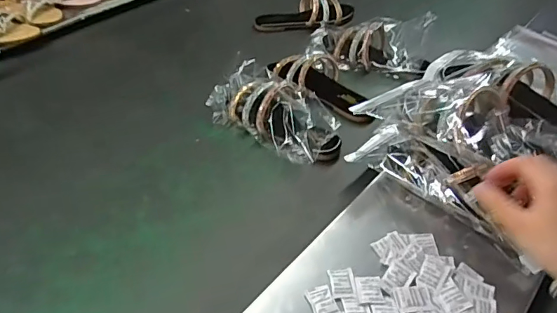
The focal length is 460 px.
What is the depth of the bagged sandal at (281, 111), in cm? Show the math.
Endpoints: (215, 85), (341, 148)
True size ≈ 24.0 cm
Size in pixels = √((341 − 215)² + (148 − 85)²) = 141 px
Distance = focal length × true size ÷ size in pixels = 460 × 24.0 ÷ 141 = 78.3 cm
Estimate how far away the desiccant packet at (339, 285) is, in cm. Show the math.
Endpoints: (339, 269), (343, 297)
True size ≈ 3.3 cm
Size in pixels = √((343 − 339)² + (297 − 269)²) = 28 px
Distance = focal length × true size ÷ size in pixels = 460 × 3.3 ÷ 28 = 54.2 cm
